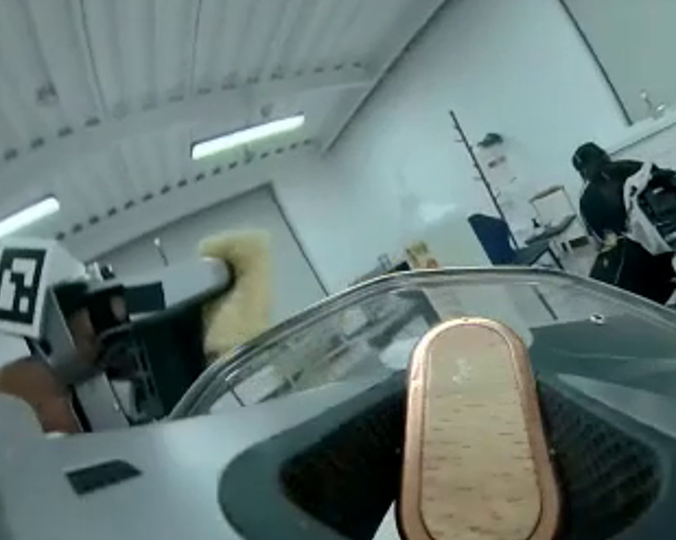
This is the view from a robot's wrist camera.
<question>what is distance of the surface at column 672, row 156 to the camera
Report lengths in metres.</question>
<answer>1.184</answer>
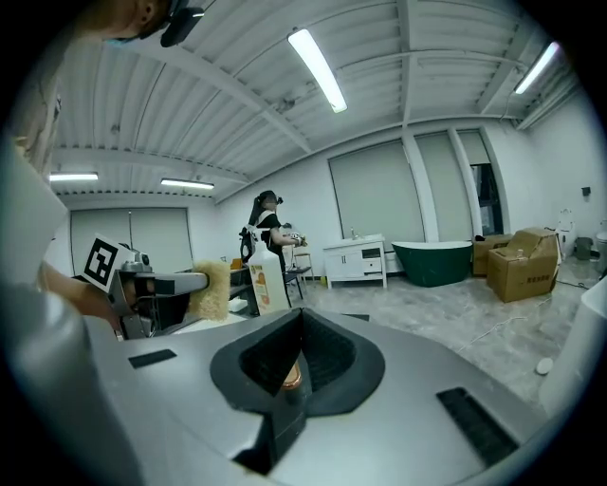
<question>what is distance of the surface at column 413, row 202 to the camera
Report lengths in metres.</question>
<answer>2.270</answer>
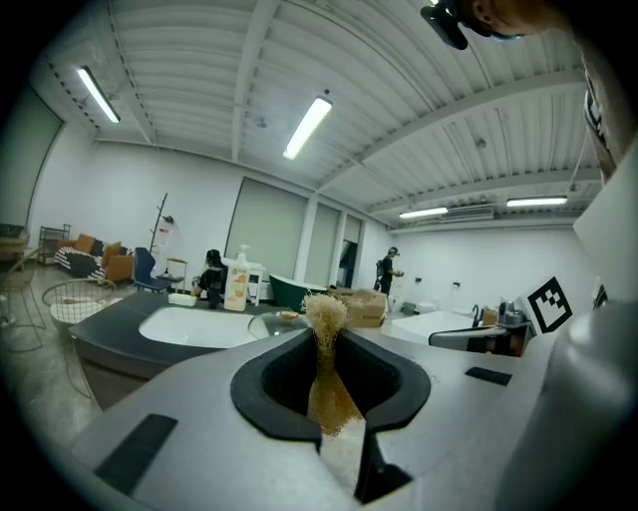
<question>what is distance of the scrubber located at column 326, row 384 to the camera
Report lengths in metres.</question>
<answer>0.091</answer>
